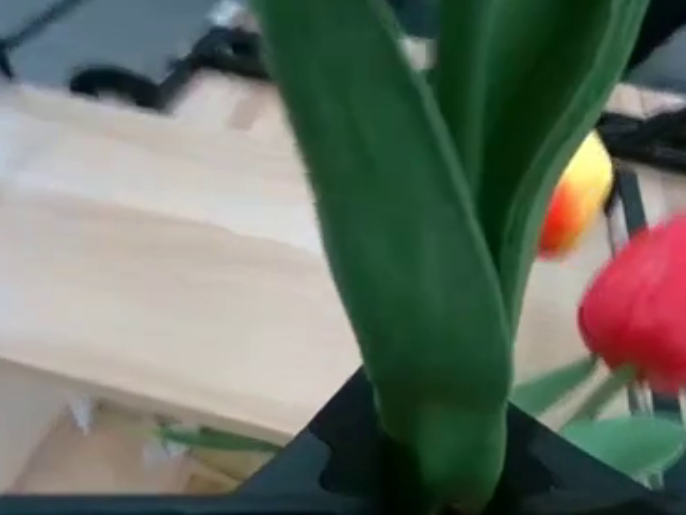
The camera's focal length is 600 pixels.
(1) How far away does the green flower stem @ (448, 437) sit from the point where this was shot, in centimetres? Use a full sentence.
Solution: The green flower stem @ (448, 437) appears at a camera distance of 7.8 centimetres.
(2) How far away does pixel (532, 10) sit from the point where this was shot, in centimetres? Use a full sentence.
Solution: Pixel (532, 10) appears at a camera distance of 7.4 centimetres.
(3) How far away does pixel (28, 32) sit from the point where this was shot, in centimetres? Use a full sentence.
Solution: Pixel (28, 32) appears at a camera distance of 242.0 centimetres.
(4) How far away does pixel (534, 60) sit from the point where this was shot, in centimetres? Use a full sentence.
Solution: Pixel (534, 60) appears at a camera distance of 7.6 centimetres.
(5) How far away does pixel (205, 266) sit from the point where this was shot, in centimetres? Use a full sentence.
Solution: Pixel (205, 266) appears at a camera distance of 30.4 centimetres.
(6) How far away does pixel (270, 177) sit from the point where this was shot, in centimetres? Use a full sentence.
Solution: Pixel (270, 177) appears at a camera distance of 36.1 centimetres.
